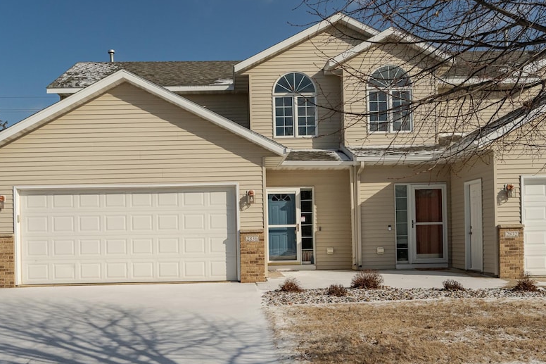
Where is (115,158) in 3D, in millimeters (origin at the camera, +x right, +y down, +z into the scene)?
(-3698, -563, 13300)

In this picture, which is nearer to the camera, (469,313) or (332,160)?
(469,313)

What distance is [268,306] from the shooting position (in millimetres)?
10467

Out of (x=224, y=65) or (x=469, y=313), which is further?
(x=224, y=65)

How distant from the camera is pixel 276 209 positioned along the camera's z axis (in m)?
15.8

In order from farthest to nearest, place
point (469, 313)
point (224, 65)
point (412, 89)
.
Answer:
point (224, 65) → point (469, 313) → point (412, 89)

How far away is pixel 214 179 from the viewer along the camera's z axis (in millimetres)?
13416

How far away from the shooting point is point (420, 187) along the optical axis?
1593cm

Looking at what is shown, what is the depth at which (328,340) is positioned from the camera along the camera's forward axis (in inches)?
313

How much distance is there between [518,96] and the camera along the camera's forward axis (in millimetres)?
5493

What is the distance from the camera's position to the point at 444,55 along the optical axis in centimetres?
537

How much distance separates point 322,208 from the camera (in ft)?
52.5

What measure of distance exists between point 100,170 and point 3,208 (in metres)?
2.40

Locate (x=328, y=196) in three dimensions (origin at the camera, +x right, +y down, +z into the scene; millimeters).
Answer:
(1538, 413, 16044)

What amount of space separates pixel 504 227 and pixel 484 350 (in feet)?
21.1

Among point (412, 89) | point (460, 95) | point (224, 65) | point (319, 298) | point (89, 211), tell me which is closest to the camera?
point (460, 95)

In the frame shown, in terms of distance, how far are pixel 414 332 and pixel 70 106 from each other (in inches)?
361

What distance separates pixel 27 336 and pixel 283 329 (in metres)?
3.91

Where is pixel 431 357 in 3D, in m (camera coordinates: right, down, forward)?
(1.97, 2.18, 7.18)

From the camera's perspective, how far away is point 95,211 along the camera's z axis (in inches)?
523

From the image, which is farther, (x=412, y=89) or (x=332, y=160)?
(x=332, y=160)

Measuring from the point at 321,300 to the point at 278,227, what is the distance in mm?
5017

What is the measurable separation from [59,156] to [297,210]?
20.9ft
